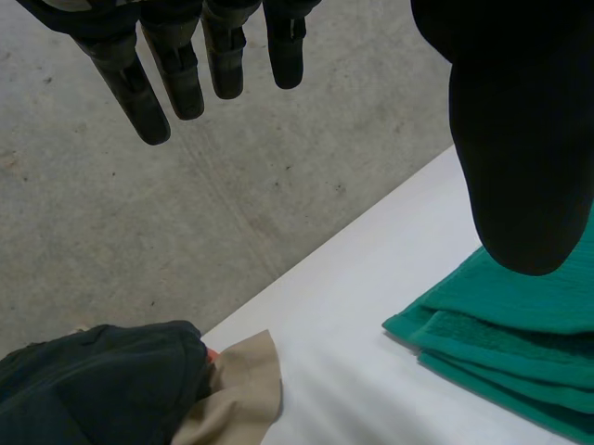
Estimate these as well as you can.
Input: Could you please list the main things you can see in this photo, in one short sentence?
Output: A black robotic hand, a white surface, folded fabric, a pile of other cloth items and a concrete floor are in view.
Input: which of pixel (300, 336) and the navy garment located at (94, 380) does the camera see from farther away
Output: Pixel (300, 336).
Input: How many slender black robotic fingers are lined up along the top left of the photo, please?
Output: Four fingers
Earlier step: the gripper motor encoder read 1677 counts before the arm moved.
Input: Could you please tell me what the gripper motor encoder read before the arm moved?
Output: 1677 counts
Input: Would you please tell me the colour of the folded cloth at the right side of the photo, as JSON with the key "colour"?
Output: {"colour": "green"}
